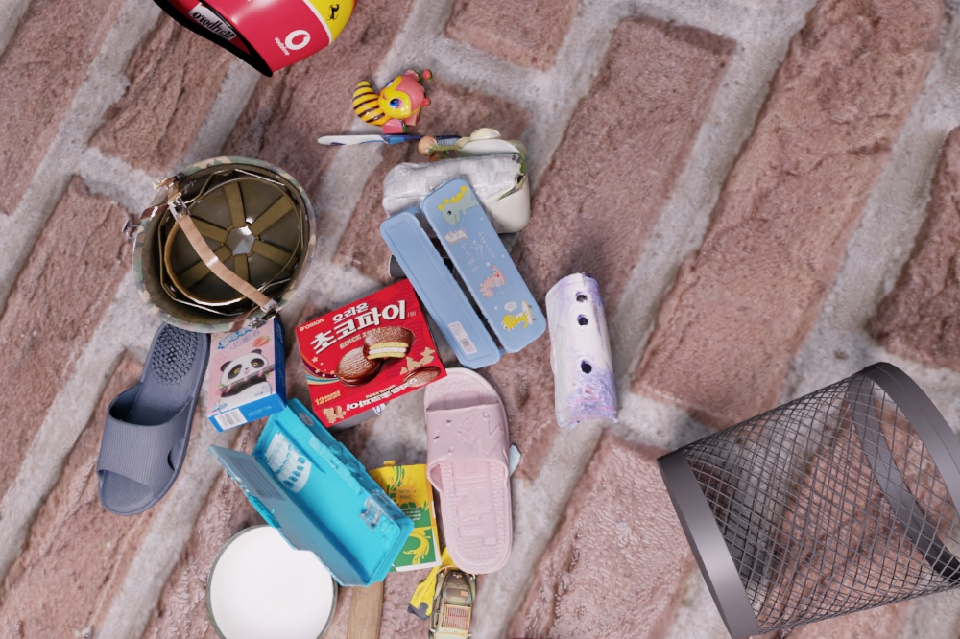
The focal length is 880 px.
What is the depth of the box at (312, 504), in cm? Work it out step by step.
Edges: (260, 433), (388, 571)
True size across the view ≈ 20.9 cm
Apparent size = √((388 − 260)² + (571 − 433)²) = 188 px
Depth = focal length × true size / apparent size = 880 × 20.9 / 188 = 97.8 cm
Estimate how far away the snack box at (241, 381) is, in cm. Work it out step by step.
Edges: (279, 318), (217, 430)
True size across the view ≈ 15.3 cm
Apparent size = √((279 − 217)² + (430 − 318)²) = 128 px
Depth = focal length × true size / apparent size = 880 × 15.3 / 128 = 105.2 cm
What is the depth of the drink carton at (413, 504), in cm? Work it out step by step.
Edges: (390, 460), (416, 569)
True size across the view ≈ 12.8 cm
Apparent size = √((416 − 390)² + (569 − 460)²) = 112 px
Depth = focal length × true size / apparent size = 880 × 12.8 / 112 = 100.6 cm
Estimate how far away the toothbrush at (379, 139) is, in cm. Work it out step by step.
Edges: (317, 140), (458, 138)
True size across the view ≈ 17.9 cm
Apparent size = √((458 − 317)² + (140 − 138)²) = 141 px
Depth = focal length × true size / apparent size = 880 × 17.9 / 141 = 111.7 cm
